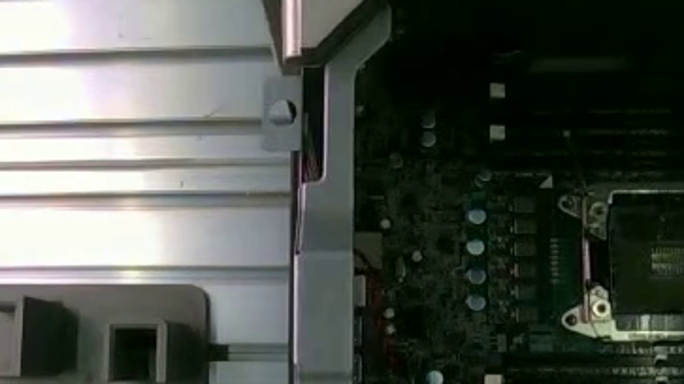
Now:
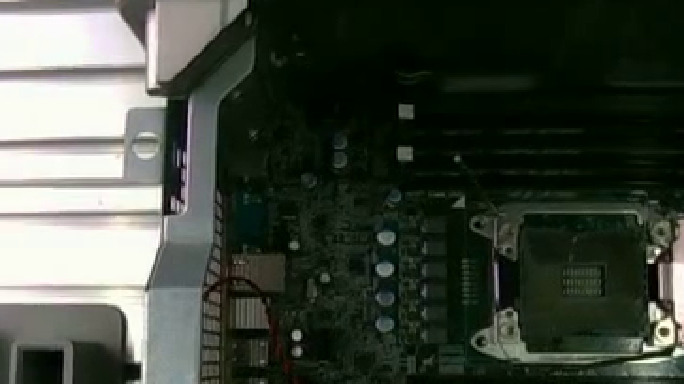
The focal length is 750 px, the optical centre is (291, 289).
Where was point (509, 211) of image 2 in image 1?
[598, 191]
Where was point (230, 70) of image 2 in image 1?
[365, 40]
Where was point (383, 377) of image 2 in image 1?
[473, 355]
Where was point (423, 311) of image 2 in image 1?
[513, 290]
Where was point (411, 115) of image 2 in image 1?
[503, 95]
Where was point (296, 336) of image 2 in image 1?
[389, 314]
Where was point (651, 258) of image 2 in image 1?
out of view
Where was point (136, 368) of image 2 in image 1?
[220, 348]
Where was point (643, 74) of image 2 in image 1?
out of view
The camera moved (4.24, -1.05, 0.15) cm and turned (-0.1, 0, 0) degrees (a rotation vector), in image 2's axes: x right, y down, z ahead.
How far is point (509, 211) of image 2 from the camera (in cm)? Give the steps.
Match in image 1: (598, 191)
Lens distortion: small
Without the rotation = (598, 191) rotated by (0.1, 0, 0) degrees = (598, 190)
Shift in x = 598 - 509 = 89 px
Pixels from centre = 598 - 291 = 307 px
Depth = (focal length · move right - pixels from centre · move ahead) / shift = (750 · 4.24 - 307 · 0.15) / 89 = (3180 - 46.05) / 89 = 3133.95 / 89 = 35.2 cm
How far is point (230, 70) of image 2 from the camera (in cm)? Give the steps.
Match in image 1: (365, 40)
Lens distortion: small
Without the rotation = (365, 40) rotated by (0.1, 0, 0) degrees = (365, 39)
Shift in x = 365 - 230 = 135 px
Pixels from centre = 365 - 291 = 74 px
Depth = (focal length · move right - pixels from centre · move ahead) / shift = (750 · 4.24 - 74 · 0.15) / 135 = (3180 - 11.1) / 135 = 3168.9 / 135 = 23.5 cm
